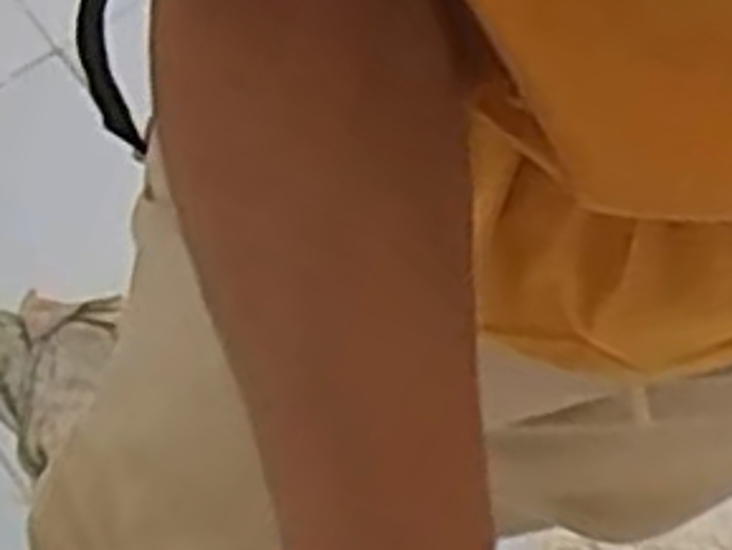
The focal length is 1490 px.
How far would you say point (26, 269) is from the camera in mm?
1519

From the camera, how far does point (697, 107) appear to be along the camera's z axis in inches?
16.75

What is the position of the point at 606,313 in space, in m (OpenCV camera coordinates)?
(0.080, 0.013, 0.530)

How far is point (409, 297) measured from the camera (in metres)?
0.408

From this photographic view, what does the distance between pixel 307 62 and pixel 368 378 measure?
0.280ft

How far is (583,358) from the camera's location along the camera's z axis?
0.568m

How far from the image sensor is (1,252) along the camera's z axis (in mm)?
1526

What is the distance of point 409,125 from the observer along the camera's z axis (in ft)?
1.341

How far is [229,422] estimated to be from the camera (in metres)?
0.708

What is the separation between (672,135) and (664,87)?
0.014 metres

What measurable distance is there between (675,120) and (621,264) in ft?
0.301

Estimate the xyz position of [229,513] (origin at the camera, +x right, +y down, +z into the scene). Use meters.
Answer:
(-0.069, 0.121, 0.752)

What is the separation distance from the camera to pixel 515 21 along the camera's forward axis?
419 millimetres

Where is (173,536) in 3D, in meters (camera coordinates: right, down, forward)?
(-0.112, 0.154, 0.864)

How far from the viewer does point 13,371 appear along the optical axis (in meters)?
1.471

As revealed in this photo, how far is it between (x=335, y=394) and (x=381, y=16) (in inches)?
3.96
